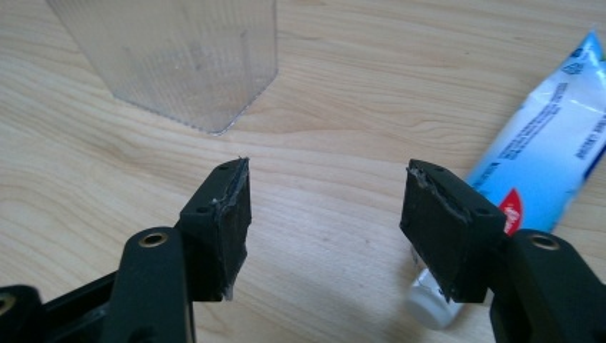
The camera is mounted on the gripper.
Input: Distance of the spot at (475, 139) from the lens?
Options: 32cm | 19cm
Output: 19cm
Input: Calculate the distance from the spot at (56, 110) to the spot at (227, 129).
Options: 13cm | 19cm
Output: 13cm
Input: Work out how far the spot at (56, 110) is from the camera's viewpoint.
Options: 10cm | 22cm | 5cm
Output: 22cm
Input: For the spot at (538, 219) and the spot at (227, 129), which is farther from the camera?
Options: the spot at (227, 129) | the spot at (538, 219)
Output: the spot at (227, 129)
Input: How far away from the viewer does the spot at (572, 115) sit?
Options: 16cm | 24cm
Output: 16cm
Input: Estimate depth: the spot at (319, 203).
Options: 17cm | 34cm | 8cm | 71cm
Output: 17cm
